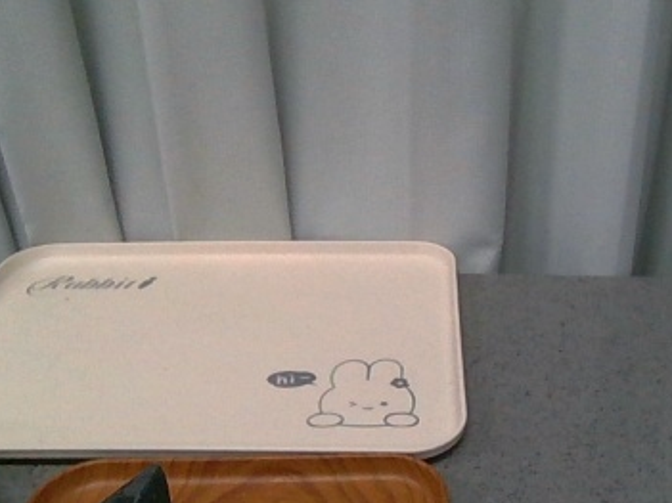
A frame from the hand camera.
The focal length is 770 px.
The distance from the camera to the surface at (x=4, y=389) is 52.6 cm.
From the viewpoint of this photo, the surface at (x=29, y=347) is 56.9 cm away.
The surface at (x=560, y=109) has a depth from the camera of 58.4 cm.
Of the surface at (x=502, y=465) and the surface at (x=560, y=253), the more distant from the viewpoint is the surface at (x=560, y=253).
Looking through the camera, the surface at (x=297, y=12) is about 57.9 cm away.
The surface at (x=481, y=234) and the surface at (x=4, y=389) are 37.6 cm apart.
From where the picture was taken, the surface at (x=481, y=234) is about 63.5 cm away.
